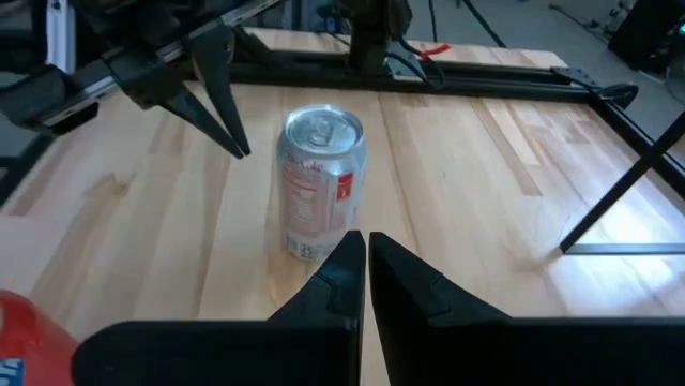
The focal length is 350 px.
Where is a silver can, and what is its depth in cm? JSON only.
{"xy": [322, 150], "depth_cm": 21.9}
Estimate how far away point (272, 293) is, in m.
0.28
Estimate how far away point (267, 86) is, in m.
0.49
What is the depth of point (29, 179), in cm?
33.0
